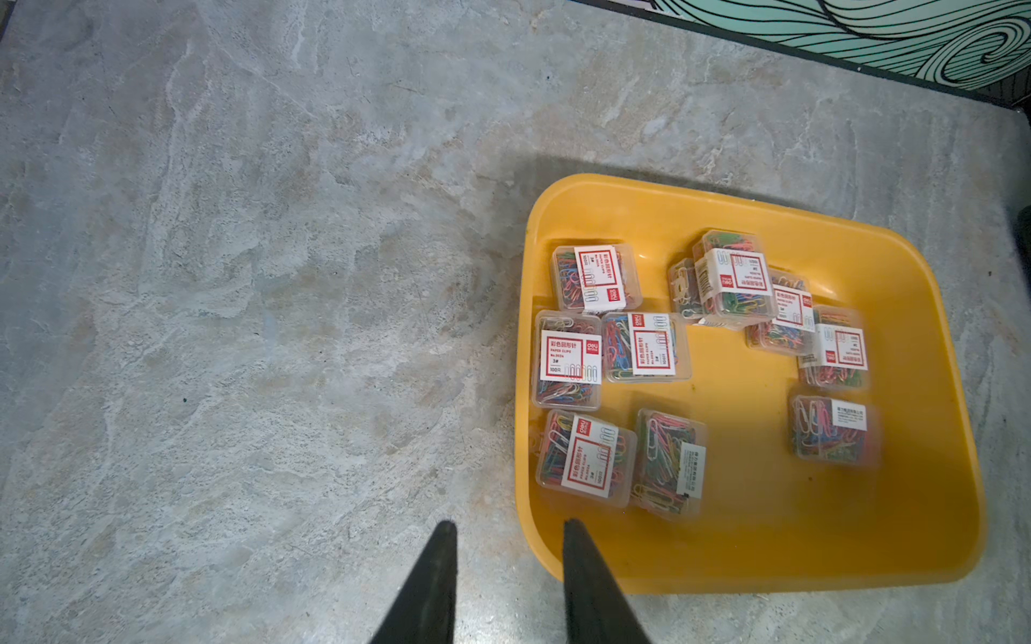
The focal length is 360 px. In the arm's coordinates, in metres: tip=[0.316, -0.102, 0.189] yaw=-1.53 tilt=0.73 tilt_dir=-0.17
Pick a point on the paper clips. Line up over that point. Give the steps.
Paper clips: pixel (568, 359)
Spot straight below the gripper: (463, 463)
Offset right in the image ≈ 0.075 m
Offset up in the image ≈ 0.070 m
Image right, in the arm's axes = (cos(yaw), sin(yaw)) = (cos(-1.53), sin(-1.53)) = (0.041, -0.999)
Image up, in the arm's axes = (-sin(yaw), cos(yaw)) = (0.999, 0.041)
Move = offset right · image right + offset up · image up = 0.075 · (0.041, -0.999) + 0.070 · (0.999, 0.041) = (0.073, -0.072) m
Goal = tip + move = (0.316, -0.102) + (0.073, -0.072) = (0.389, -0.174) m
Length of the move = √(0.073² + (-0.072)²) = 0.103 m
Already lined up (within 0.02 m)? 0.103 ≥ 0.02, so no
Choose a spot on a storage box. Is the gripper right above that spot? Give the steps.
Storage box: pixel (742, 519)
Spot straight below the gripper: (463, 463)
Offset right in the image ≈ 0.234 m
Offset up in the image ≈ -0.047 m
Image right, in the arm's axes = (cos(yaw), sin(yaw)) = (cos(-1.53), sin(-1.53)) = (0.041, -0.999)
Image up, in the arm's axes = (-sin(yaw), cos(yaw)) = (0.999, 0.041)
Move = offset right · image right + offset up · image up = 0.234 · (0.041, -0.999) + (-0.047) · (0.999, 0.041) = (-0.037, -0.236) m
Goal = tip + move = (0.316, -0.102) + (-0.037, -0.236) = (0.279, -0.338) m
Length of the move = √((-0.037)² + (-0.236)²) = 0.239 m
Lined up (within 0.02 m)? 0.239 ≥ 0.02, so no
